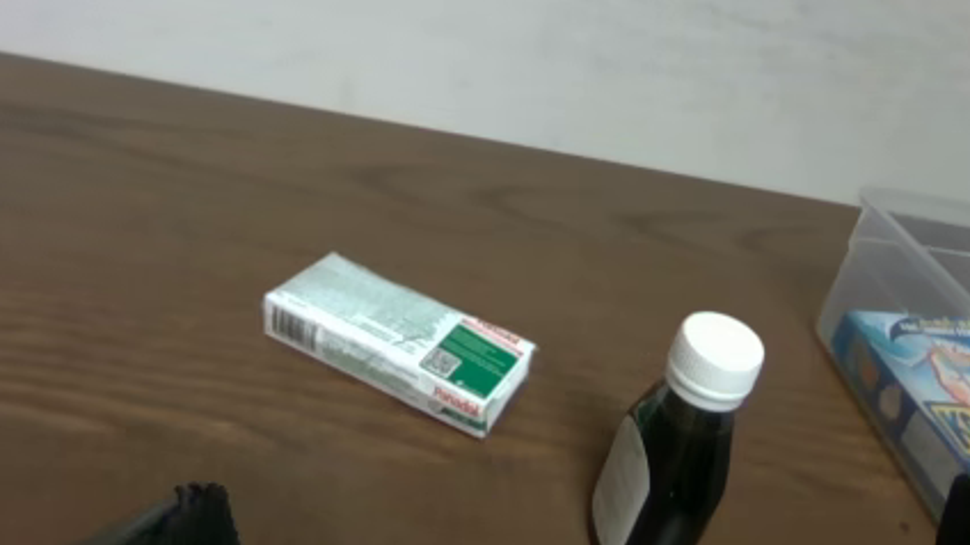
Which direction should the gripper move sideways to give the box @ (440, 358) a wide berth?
right
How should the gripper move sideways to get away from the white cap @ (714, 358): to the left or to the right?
left
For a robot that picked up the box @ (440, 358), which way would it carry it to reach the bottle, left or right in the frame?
right
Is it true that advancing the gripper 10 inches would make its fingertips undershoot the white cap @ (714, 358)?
no
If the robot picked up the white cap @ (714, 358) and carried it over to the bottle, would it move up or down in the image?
down
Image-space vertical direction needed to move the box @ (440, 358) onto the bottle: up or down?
down
